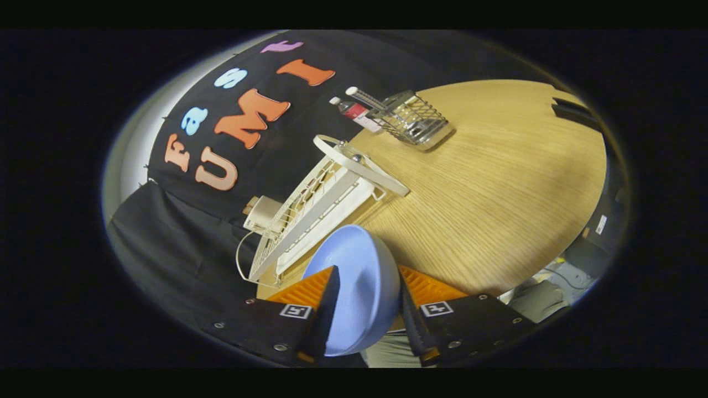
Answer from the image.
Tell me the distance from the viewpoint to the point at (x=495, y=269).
0.089m.
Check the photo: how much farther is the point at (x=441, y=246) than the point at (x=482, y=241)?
0.029m.
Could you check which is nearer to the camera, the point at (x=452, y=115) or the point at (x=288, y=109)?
The point at (x=452, y=115).
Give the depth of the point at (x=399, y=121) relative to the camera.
0.215m.
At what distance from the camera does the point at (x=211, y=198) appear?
0.816m.
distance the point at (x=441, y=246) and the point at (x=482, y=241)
0.037m.
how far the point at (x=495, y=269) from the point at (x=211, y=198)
1.219m.
